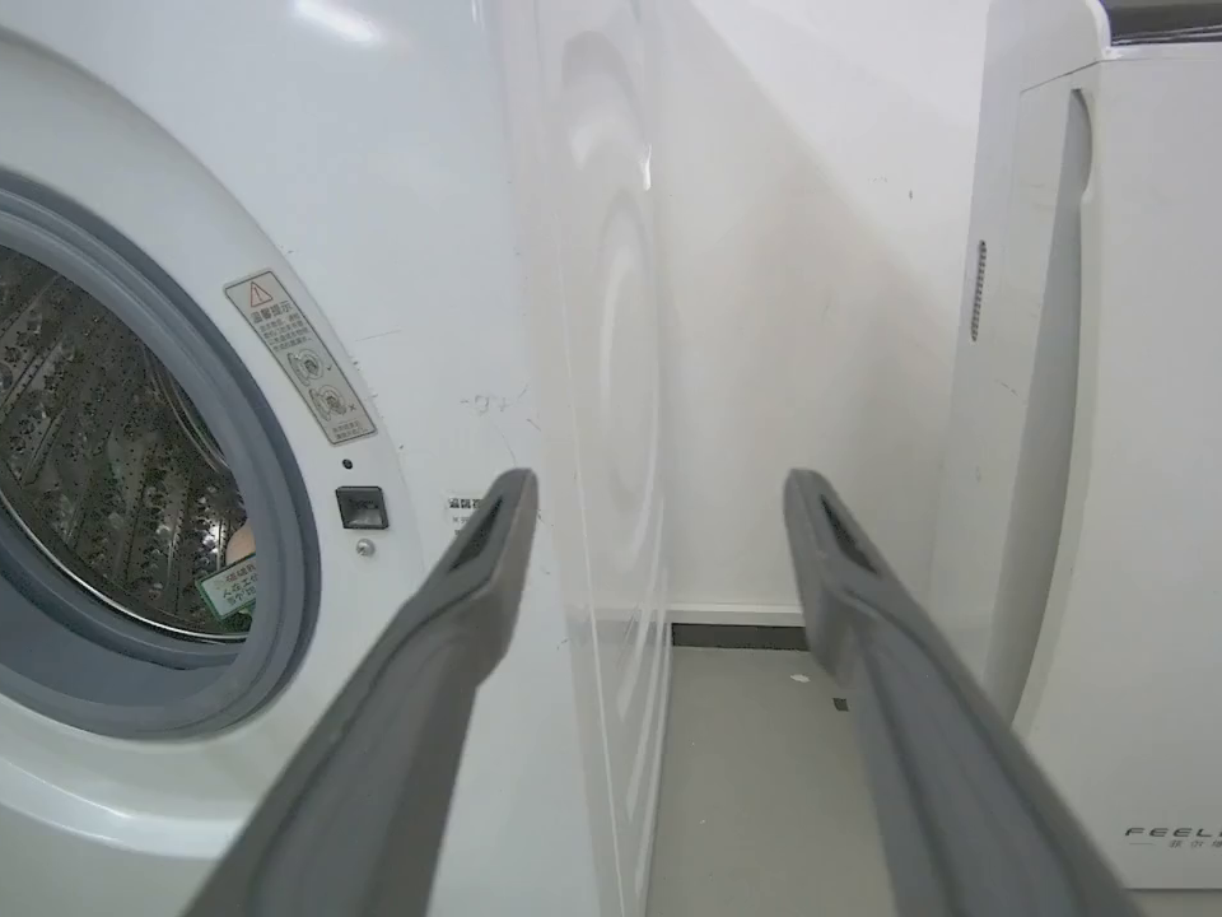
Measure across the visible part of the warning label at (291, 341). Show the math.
Actual span ≈ 8.2 cm
Edge pixels: (247, 279), (359, 437)
Apparent span = √((359 - 247)² + (437 - 279)²) = 194 px
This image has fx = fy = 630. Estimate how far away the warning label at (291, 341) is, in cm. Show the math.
Distance from the camera = focal length · actual span / apparent span = 630 · 8.2 / 194 = 26.6 cm
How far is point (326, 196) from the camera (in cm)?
23.3
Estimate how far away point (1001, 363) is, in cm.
47.1
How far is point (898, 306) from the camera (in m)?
0.722
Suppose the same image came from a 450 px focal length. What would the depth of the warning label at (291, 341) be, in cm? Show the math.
Distance from the camera = focal length · actual span / apparent span = 450 · 8.2 / 194 = 19.0 cm
